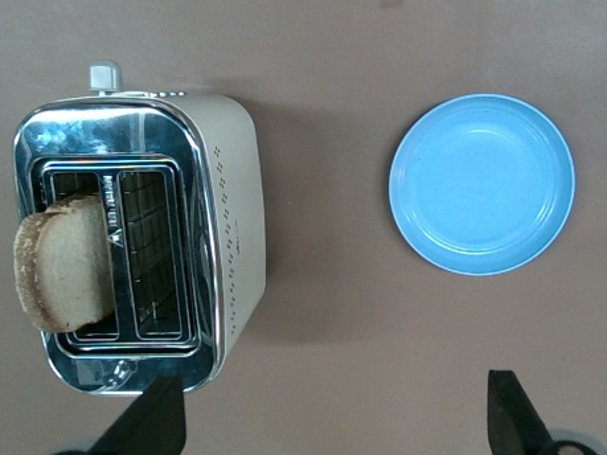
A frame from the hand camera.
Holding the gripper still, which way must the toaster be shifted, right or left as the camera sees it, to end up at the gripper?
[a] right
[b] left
a
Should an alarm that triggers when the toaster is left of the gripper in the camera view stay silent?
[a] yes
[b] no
b
